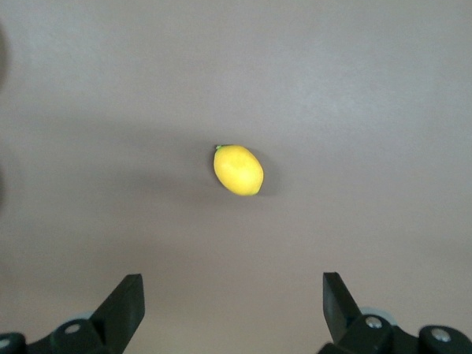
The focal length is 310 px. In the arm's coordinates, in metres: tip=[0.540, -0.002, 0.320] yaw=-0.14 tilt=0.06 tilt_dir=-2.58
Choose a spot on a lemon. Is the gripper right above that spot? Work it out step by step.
Lemon: at (239, 170)
Going straight down, the gripper lands at: (253, 178)
Error right in the picture ≈ -0.021 m
Error up in the picture ≈ 0.011 m
Picture right, in the arm's axes = (cos(yaw), sin(yaw)) = (cos(-0.14), sin(-0.14)) = (0.990, -0.140)
Picture up, in the arm's axes = (-sin(yaw), cos(yaw)) = (0.140, 0.990)
Move = error right × picture right + error up × picture up = -0.021 × (0.990, -0.140) + 0.011 × (0.140, 0.990) = (-0.019, 0.014) m
New position = tip + move = (0.540, -0.002) + (-0.019, 0.014) = (0.521, 0.012) m
Length of the move = √((-0.019)² + 0.014²) = 0.024 m
Lined up (within 0.02 m)? 0.024 ≥ 0.02, so no
